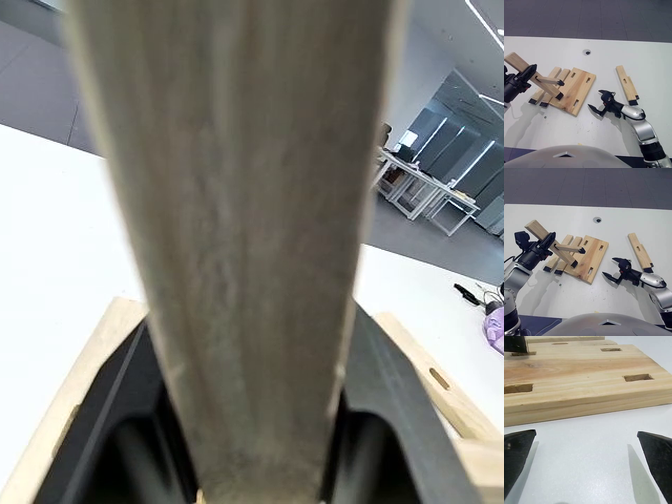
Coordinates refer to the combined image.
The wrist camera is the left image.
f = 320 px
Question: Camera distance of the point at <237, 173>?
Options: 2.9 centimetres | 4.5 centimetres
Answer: 4.5 centimetres

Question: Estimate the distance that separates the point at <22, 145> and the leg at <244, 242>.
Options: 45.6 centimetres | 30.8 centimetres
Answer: 45.6 centimetres

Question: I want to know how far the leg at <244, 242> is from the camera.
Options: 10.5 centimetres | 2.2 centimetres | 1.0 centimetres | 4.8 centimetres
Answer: 4.8 centimetres

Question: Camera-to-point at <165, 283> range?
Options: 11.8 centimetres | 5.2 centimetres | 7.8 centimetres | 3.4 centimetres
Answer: 5.2 centimetres

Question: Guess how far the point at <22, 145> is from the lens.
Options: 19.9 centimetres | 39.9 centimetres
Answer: 39.9 centimetres

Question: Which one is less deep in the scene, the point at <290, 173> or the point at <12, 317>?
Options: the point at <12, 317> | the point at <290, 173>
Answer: the point at <290, 173>

